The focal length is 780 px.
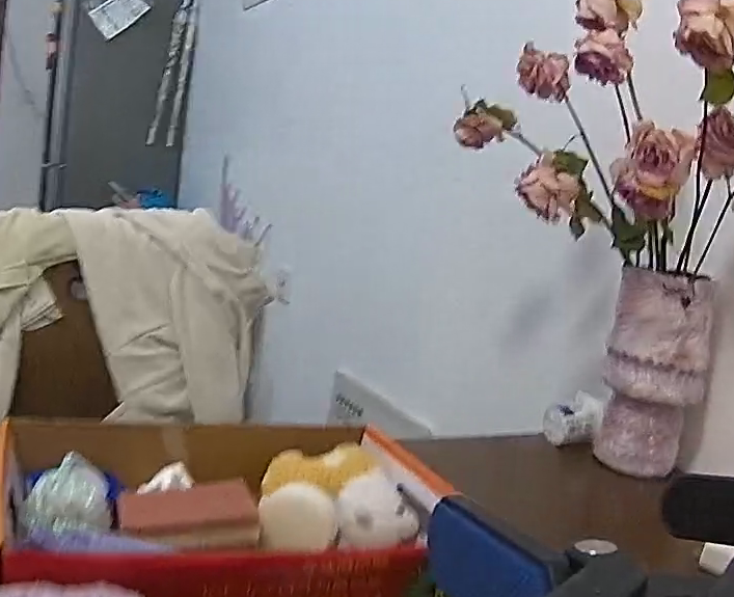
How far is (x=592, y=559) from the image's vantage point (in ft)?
0.327

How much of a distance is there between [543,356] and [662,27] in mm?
525

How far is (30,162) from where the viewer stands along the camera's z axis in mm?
4337

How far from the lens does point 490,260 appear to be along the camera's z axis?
4.381 ft

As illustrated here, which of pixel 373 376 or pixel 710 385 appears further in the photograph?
pixel 373 376

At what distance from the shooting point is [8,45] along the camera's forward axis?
13.643 ft

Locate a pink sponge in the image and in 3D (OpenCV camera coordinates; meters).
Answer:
[188,510], at (-0.125, 0.153, 0.532)

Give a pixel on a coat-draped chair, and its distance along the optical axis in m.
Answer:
(105, 326), 1.199 m

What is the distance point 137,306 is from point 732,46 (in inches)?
37.89

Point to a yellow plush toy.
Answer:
[318,468]

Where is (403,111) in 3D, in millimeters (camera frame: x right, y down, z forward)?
(85, -388, 1601)

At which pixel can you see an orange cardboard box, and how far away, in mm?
(209, 570), 422 mm

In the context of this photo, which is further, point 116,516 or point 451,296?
point 451,296

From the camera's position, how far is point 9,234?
1.145m

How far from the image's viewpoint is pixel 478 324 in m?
1.354

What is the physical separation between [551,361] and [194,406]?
0.574 meters

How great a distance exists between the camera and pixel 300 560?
1.459 ft

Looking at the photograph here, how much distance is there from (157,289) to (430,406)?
22.14 inches

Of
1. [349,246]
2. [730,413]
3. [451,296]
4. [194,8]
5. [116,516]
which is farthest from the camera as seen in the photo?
[194,8]

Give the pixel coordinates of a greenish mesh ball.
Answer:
(65, 492)

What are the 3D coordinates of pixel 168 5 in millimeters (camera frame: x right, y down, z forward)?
(-774, -1216, 2968)

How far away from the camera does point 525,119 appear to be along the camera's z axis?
1.251m
